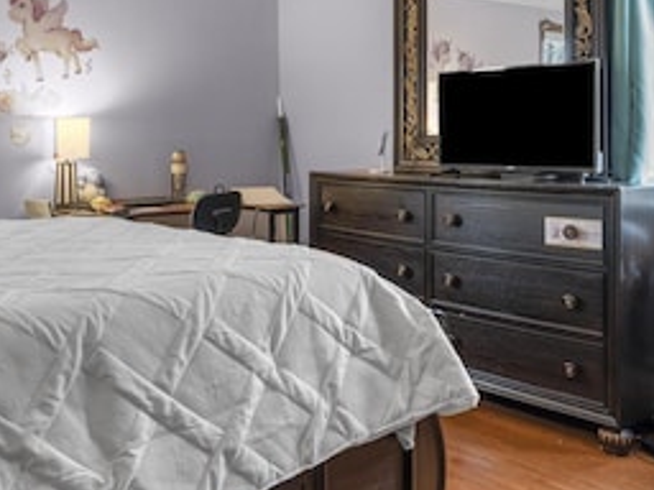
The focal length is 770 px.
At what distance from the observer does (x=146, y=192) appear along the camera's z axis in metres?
4.59

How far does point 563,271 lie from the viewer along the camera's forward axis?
123 inches

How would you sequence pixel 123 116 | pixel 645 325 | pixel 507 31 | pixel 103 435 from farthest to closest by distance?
pixel 123 116
pixel 507 31
pixel 645 325
pixel 103 435

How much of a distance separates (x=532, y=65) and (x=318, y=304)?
2.18m

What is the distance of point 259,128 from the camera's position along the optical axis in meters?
5.08

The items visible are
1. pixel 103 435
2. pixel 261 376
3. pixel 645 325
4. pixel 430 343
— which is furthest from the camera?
pixel 645 325

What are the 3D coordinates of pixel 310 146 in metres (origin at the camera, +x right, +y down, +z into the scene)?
(-0.12, -0.66, 4.99)

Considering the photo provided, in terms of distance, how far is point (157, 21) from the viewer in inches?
176

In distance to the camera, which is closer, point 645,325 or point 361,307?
point 361,307

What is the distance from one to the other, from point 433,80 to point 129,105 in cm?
179

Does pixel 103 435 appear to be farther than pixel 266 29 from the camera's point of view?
No

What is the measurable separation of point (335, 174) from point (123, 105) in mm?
1427

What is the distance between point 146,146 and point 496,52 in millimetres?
2117

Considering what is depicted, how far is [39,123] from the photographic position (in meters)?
4.06

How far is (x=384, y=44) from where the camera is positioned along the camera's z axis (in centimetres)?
440

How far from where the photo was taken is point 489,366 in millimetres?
3420

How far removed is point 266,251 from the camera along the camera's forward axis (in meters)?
1.97

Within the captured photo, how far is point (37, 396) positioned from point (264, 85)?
399 centimetres

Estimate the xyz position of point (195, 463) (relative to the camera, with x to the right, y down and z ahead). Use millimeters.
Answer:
(-263, 414, 1557)

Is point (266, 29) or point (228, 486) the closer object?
point (228, 486)

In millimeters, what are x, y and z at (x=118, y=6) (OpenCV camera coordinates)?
(-1236, -1414, 4288)

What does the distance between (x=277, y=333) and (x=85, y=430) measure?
0.47 m

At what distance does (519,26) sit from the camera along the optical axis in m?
3.65
